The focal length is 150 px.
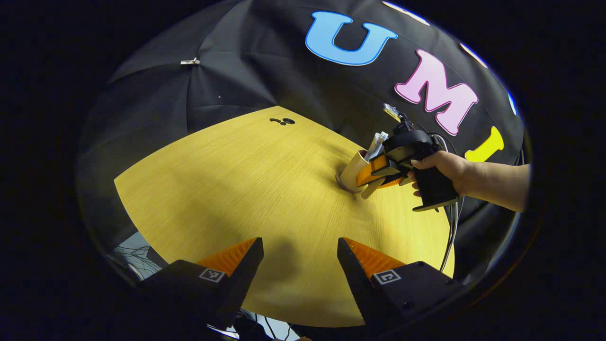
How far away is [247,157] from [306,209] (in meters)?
0.184

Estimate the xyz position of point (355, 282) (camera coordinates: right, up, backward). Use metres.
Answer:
(0.038, -0.090, -0.080)

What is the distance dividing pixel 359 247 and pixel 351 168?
0.253m

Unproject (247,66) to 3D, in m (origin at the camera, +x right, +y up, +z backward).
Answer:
(-0.245, 0.536, -0.467)

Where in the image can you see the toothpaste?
(377, 143)

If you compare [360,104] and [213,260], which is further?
[360,104]

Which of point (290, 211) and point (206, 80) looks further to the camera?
point (206, 80)

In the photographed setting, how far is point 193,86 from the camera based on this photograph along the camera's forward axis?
16.13 inches

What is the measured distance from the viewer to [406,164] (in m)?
0.222

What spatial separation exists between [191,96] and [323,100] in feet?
1.898

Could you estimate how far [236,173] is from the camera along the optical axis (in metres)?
0.283

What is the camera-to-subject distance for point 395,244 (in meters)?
0.289

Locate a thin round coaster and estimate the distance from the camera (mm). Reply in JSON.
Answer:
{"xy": [338, 181], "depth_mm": 384}

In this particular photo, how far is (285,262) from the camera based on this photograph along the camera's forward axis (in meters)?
0.190

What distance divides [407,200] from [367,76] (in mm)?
543

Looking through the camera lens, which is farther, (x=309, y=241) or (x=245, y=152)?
(x=245, y=152)

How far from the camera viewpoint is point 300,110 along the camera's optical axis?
0.643 meters

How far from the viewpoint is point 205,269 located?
2.59 inches

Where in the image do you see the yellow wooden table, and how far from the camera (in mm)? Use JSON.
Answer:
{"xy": [246, 189], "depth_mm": 265}

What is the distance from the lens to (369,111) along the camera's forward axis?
1.702 ft
